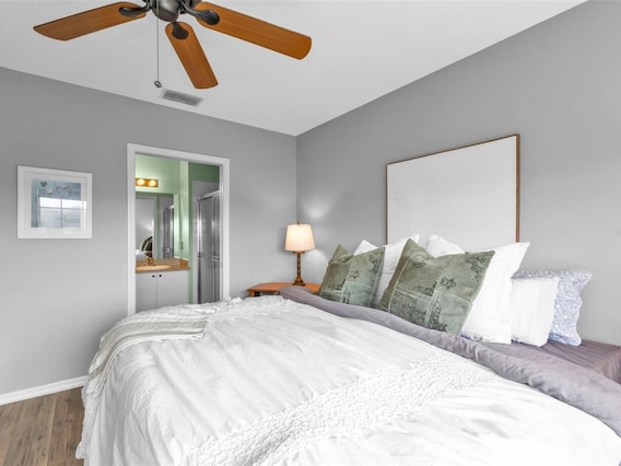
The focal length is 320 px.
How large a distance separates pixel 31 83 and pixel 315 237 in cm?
296

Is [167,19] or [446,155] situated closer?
[167,19]

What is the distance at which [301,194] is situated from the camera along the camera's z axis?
409cm

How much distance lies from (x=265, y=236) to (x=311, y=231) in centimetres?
59

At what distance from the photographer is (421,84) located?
8.66 ft

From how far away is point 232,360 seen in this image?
4.25ft

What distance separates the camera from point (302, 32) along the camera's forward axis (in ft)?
6.81

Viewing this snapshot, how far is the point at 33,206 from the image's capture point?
2607mm

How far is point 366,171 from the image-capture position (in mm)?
3174

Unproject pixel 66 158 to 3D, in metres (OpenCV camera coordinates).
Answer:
(-2.11, -0.65, 2.74)

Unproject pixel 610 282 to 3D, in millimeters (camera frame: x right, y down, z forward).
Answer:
(1571, 261, 1689)

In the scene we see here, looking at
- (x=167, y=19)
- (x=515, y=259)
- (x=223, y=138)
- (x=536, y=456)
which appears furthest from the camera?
(x=223, y=138)

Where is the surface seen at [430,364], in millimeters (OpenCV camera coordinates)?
(457, 504, 1225)

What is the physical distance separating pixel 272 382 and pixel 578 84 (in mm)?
2229

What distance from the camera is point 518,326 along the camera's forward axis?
1.64m

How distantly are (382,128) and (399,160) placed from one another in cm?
39

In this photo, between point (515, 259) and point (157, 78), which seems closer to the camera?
point (515, 259)

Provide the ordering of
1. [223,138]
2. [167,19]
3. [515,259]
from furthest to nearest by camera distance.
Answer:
1. [223,138]
2. [515,259]
3. [167,19]

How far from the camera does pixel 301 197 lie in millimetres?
4093

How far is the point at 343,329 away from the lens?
1.62 meters

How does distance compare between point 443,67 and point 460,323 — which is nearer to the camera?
point 460,323

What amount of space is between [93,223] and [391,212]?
2.68 meters

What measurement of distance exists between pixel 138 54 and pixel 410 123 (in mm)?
2194
